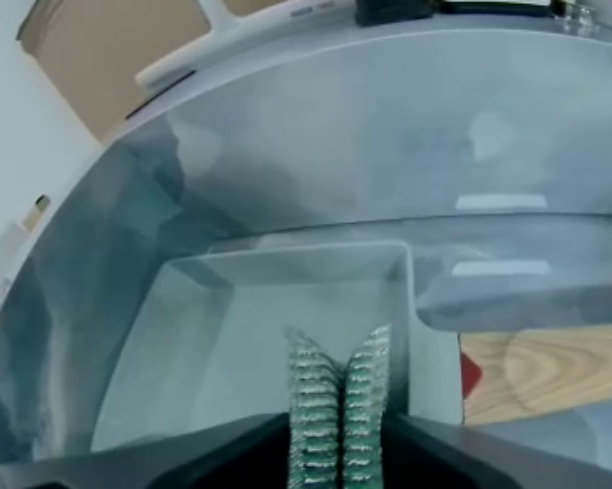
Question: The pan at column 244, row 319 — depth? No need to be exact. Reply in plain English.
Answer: Depth: 196 mm.

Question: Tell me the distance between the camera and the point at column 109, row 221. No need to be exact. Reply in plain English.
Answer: The depth is 178 mm.

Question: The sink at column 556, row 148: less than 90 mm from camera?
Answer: Nope.

